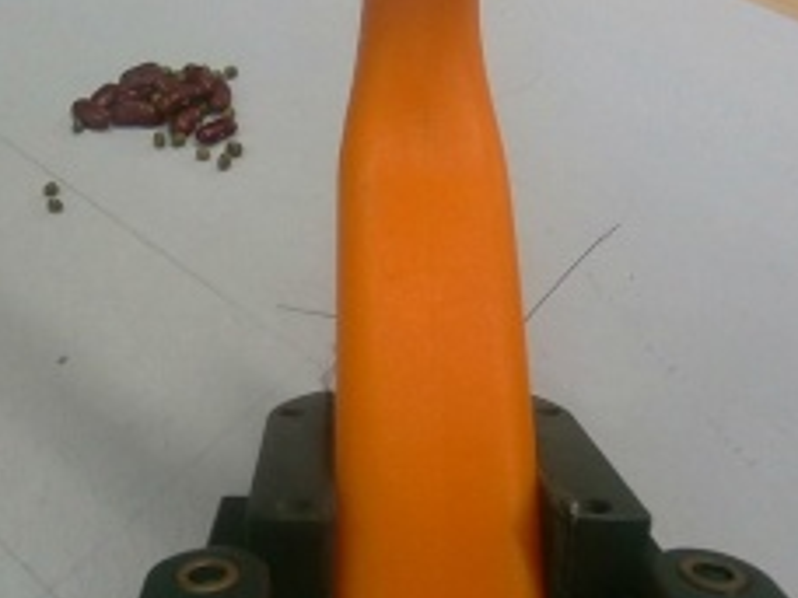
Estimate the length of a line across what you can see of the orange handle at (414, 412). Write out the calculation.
Real size ≈ 2.3 cm
Edges: (334, 412), (533, 412)
Size in pixels = 533 − 334 = 199 px
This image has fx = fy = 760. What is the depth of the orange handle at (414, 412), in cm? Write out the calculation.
Depth = focal length × real size ÷ size in pixels = 760 × 2.3 ÷ 199 = 8.8 cm
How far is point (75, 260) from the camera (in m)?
0.233
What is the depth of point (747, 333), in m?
0.238
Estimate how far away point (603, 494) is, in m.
0.081
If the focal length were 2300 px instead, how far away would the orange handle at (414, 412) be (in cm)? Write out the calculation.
Depth = focal length × real size ÷ size in pixels = 2300 × 2.3 ÷ 199 = 26.6 cm
